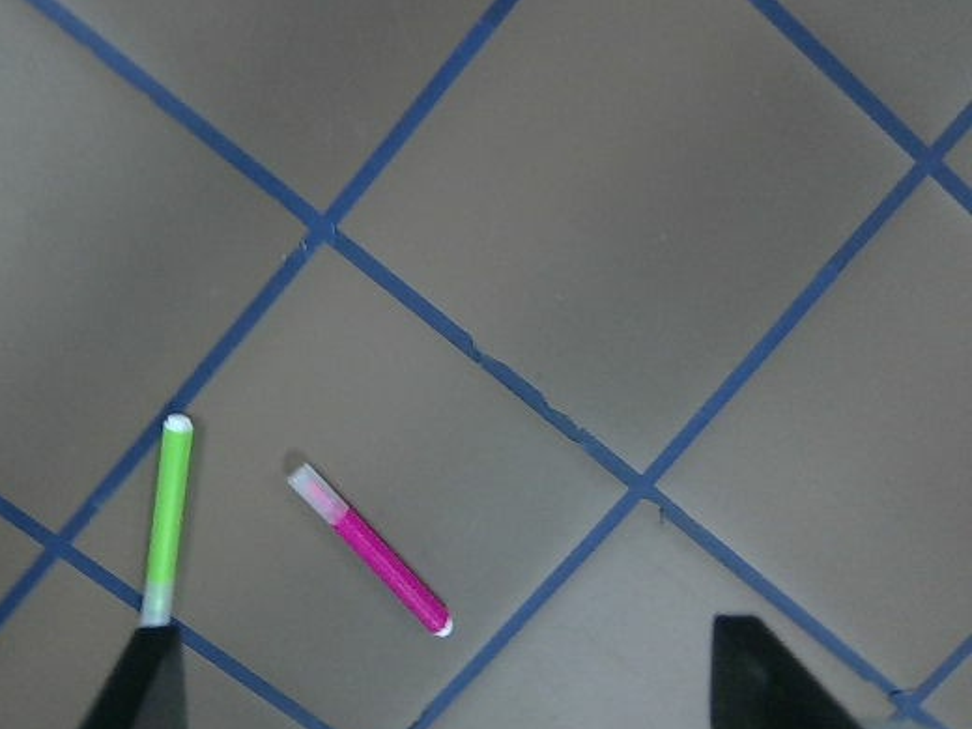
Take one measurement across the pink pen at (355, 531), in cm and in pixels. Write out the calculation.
Physical size ≈ 13.8 cm
Edges: (296, 469), (451, 633)
Size in the image = sqrt((451 - 296)^2 + (633 - 469)^2) = 226 px
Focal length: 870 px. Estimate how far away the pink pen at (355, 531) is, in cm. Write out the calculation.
Depth = focal length * physical size / size in the image = 870 * 13.8 / 226 = 53.1 cm
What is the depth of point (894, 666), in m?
0.538
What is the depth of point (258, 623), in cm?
51.5
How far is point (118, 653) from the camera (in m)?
0.515
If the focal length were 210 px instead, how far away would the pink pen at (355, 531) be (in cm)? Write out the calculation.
Depth = focal length * physical size / size in the image = 210 * 13.8 / 226 = 12.8 cm
